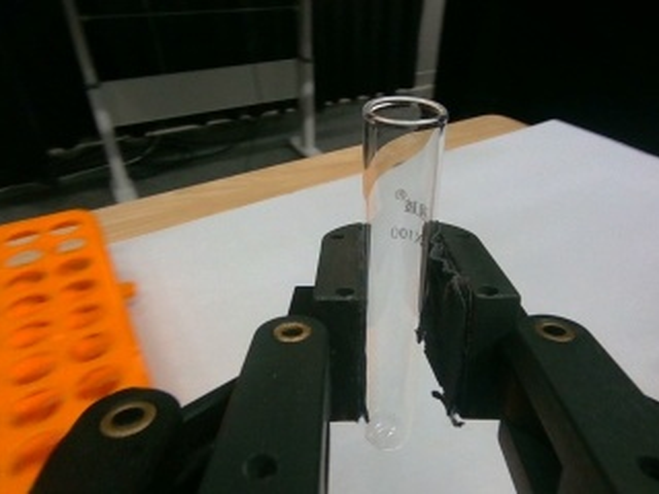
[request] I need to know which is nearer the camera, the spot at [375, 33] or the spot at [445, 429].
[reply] the spot at [445, 429]
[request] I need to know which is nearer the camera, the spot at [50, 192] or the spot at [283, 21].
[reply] the spot at [50, 192]
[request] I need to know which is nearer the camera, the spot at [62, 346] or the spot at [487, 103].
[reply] the spot at [62, 346]
